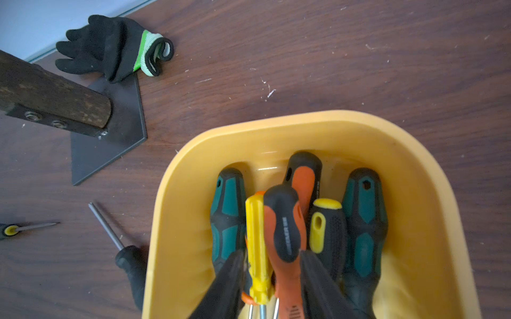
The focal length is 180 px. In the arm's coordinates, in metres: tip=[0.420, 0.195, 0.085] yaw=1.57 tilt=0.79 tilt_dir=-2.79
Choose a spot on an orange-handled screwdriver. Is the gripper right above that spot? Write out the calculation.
Orange-handled screwdriver: pixel (284, 224)
Spot straight below the gripper: (271, 256)
Gap right in the picture ≈ 0.009 m
Gap up in the picture ≈ 0.018 m
Picture right, in the arm's axes = (cos(yaw), sin(yaw)) = (cos(1.57), sin(1.57)) = (0.001, 1.000)
Picture up, in the arm's axes = (-sin(yaw), cos(yaw)) = (-1.000, 0.001)
Move = gap right × picture right + gap up × picture up = 0.009 × (0.001, 1.000) + 0.018 × (-1.000, 0.001) = (-0.018, 0.009) m
New position = tip + move = (0.420, 0.195) + (-0.018, 0.009) = (0.402, 0.204) m
Length of the move = √((-0.018)² + 0.009²) = 0.02012 m
Lined up (within 0.02 m)? 0.02012 ≥ 0.02, so no
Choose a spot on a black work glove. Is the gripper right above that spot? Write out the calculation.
Black work glove: pixel (112, 47)
Spot straight below the gripper: (271, 256)
Gap right in the picture ≈ -0.241 m
Gap up in the picture ≈ 0.236 m
Picture right, in the arm's axes = (cos(yaw), sin(yaw)) = (cos(1.57), sin(1.57)) = (0.001, 1.000)
Picture up, in the arm's axes = (-sin(yaw), cos(yaw)) = (-1.000, 0.001)
Move = gap right × picture right + gap up × picture up = -0.241 × (0.001, 1.000) + 0.236 × (-1.000, 0.001) = (-0.236, -0.241) m
New position = tip + move = (0.420, 0.195) + (-0.236, -0.241) = (0.184, -0.046) m
Length of the move = √((-0.236)² + (-0.241)²) = 0.337 m
Lined up (within 0.02 m)? 0.337 ≥ 0.02, so no
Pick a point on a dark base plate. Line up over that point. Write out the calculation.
Dark base plate: pixel (94, 152)
Spot straight below the gripper: (271, 256)
Gap right in the picture ≈ -0.284 m
Gap up in the picture ≈ 0.102 m
Picture right, in the arm's axes = (cos(yaw), sin(yaw)) = (cos(1.57), sin(1.57)) = (0.001, 1.000)
Picture up, in the arm's axes = (-sin(yaw), cos(yaw)) = (-1.000, 0.001)
Move = gap right × picture right + gap up × picture up = -0.284 × (0.001, 1.000) + 0.102 × (-1.000, 0.001) = (-0.102, -0.284) m
New position = tip + move = (0.420, 0.195) + (-0.102, -0.284) = (0.318, -0.089) m
Length of the move = √((-0.102)² + (-0.284)²) = 0.302 m
Lined up before the move (within 0.02 m)? 0.302 ≥ 0.02, so no
